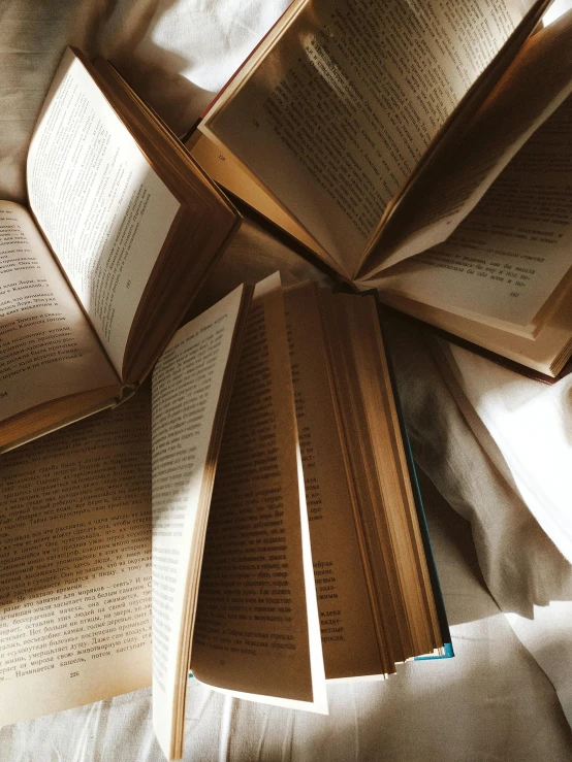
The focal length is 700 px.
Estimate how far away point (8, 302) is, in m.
0.392
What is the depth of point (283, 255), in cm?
45.1
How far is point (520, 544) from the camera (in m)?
0.396
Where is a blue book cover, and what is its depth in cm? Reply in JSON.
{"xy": [418, 498], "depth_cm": 37.1}
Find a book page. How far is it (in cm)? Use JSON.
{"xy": [259, 536], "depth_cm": 33.6}
